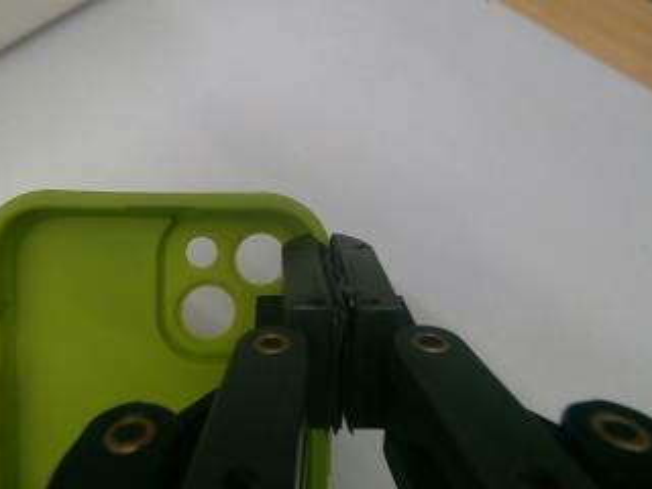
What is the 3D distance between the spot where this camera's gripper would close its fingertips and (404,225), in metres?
0.082

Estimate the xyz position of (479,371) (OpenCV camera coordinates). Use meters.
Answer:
(0.021, 0.018, 0.064)

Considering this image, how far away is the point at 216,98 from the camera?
0.650ft

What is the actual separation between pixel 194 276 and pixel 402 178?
0.410ft

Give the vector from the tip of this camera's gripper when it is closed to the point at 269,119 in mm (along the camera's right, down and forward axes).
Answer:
(-23, -63, 85)

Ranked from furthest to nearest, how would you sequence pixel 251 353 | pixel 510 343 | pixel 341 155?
pixel 341 155 > pixel 510 343 > pixel 251 353

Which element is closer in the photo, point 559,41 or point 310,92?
point 310,92

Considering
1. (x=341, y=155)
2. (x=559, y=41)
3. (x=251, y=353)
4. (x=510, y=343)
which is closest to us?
(x=251, y=353)

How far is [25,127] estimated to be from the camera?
0.179 metres

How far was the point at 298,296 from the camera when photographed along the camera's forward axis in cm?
7.3

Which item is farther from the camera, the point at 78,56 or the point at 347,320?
the point at 78,56

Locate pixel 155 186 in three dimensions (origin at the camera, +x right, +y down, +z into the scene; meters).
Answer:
(-0.070, -0.024, 0.177)

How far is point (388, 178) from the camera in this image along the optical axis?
0.194 metres

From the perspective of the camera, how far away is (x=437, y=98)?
215mm

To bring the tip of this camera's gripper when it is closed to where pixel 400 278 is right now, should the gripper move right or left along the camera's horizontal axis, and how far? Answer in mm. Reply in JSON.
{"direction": "right", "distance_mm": 31}

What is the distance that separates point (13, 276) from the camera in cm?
8.1

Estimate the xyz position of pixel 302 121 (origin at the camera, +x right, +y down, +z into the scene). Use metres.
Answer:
(-0.011, -0.056, 0.200)

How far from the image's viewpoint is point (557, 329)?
0.178 meters

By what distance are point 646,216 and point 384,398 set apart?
186 millimetres

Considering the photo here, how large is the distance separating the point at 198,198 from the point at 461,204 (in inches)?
5.35

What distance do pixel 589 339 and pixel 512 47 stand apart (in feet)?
0.486

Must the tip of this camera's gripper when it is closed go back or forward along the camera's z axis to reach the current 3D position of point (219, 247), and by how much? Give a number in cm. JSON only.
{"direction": "back", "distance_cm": 2.1}

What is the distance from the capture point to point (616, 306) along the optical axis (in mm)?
185

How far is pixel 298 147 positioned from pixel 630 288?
0.147 metres

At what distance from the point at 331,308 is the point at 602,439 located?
0.038 m

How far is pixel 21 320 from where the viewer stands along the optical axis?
81 mm
